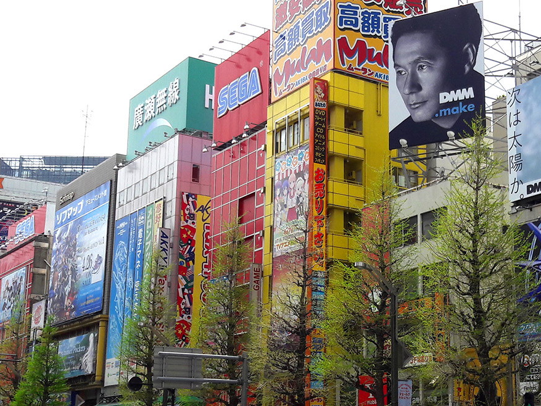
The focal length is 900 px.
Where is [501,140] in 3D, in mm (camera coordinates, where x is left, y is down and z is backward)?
(-11554, -3153, -44499)

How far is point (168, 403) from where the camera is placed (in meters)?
53.2

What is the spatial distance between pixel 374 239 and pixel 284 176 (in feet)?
48.6

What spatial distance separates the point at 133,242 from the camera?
217ft

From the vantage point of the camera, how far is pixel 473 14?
132ft

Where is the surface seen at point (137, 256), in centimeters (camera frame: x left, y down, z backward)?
(925, 377, -6468)

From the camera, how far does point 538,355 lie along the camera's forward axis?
3167 centimetres

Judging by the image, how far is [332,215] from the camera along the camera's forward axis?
46.9 metres

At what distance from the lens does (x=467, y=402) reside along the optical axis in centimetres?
3537

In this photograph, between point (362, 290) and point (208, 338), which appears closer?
point (362, 290)

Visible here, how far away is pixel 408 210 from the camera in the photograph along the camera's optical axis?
43550mm

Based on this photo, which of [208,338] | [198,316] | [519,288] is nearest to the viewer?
[519,288]

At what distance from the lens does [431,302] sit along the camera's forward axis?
34.3 m

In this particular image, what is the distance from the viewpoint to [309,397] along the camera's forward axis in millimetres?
39772

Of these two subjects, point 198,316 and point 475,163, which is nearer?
point 475,163

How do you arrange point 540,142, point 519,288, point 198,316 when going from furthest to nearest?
point 198,316 > point 540,142 > point 519,288

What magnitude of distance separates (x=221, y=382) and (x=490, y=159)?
13.5m

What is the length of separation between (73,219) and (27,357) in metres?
13.8

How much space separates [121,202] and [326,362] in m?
40.0

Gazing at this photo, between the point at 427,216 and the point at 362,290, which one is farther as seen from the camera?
the point at 427,216

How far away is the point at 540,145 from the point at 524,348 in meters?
10.3

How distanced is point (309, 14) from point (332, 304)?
22884mm

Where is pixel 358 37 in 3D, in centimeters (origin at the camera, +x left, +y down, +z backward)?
(-489, -919, -5028)
